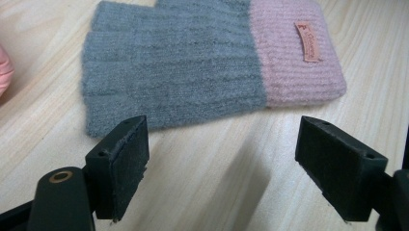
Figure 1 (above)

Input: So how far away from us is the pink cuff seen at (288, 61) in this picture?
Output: 0.13 metres
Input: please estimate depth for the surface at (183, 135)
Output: 0.12 metres
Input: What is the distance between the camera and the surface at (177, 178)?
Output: 0.11 metres
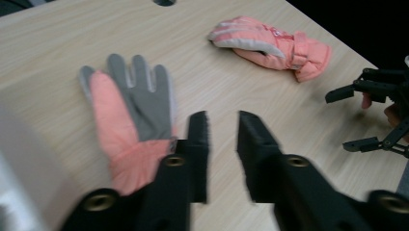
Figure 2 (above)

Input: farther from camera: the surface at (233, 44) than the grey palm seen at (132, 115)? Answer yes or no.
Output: yes
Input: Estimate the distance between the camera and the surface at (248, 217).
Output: 0.25 metres
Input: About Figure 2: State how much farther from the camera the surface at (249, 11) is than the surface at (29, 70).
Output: 0.16 metres
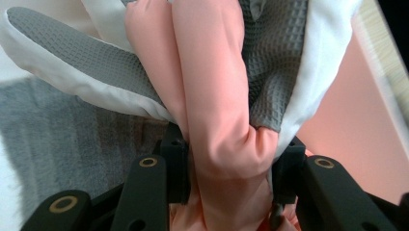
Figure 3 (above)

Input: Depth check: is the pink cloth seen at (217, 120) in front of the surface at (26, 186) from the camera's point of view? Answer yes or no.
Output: yes
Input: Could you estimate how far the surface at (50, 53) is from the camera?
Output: 0.08 metres
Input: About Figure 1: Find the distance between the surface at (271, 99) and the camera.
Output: 0.13 metres
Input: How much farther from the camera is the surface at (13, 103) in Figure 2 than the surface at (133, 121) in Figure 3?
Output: 0.08 metres
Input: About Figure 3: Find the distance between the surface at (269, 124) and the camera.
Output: 0.07 metres
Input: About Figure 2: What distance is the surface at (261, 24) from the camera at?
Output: 0.38 metres
